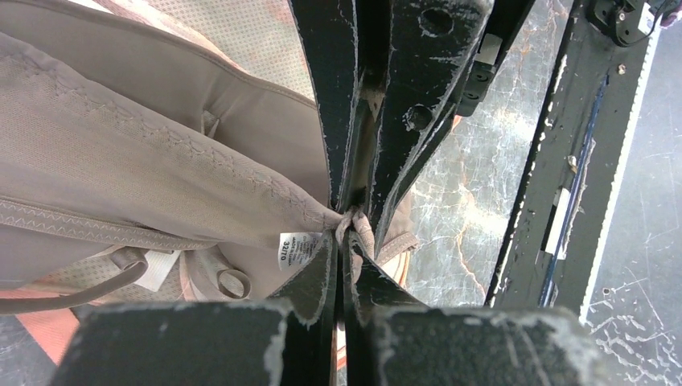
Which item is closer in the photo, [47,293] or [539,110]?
[47,293]

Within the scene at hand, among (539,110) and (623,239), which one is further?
(623,239)

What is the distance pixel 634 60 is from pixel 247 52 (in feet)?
1.42

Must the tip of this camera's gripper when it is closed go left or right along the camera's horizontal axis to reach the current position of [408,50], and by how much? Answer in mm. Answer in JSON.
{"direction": "right", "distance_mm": 17}

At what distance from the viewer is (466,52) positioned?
0.08 meters

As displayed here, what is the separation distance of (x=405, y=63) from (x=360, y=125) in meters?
0.03

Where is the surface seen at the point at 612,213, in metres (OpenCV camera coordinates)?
(0.295, 0.022, 0.382)

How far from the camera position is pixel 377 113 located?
11.2 centimetres

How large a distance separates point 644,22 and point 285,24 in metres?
0.42

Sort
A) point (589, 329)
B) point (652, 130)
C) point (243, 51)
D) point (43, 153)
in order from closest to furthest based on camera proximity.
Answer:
point (43, 153)
point (243, 51)
point (589, 329)
point (652, 130)

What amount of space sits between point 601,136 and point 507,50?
1.115 ft

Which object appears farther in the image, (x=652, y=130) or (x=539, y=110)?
(x=652, y=130)

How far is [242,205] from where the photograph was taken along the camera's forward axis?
157 millimetres

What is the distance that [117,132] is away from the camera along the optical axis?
0.499ft

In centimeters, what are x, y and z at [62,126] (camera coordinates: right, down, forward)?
(-12.3, -2.9, 14.9)

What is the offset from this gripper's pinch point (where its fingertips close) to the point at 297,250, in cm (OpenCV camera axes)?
(-1.9, 0.6, 0.0)

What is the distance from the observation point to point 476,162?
322mm

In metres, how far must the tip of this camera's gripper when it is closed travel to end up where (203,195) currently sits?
0.07

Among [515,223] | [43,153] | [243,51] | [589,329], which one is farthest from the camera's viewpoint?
[589,329]

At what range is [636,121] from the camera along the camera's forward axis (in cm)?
39.8

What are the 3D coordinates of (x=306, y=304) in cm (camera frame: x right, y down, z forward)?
(-0.9, 2.4, 7.5)

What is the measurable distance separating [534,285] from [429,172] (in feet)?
0.54

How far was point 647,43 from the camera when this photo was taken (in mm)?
407

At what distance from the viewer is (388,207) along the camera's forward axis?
140 millimetres

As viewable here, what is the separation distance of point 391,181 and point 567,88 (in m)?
0.34

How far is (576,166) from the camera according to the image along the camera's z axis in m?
0.36

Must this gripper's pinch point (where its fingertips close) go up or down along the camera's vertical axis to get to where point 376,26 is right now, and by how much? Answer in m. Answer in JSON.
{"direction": "up", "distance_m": 0.063}
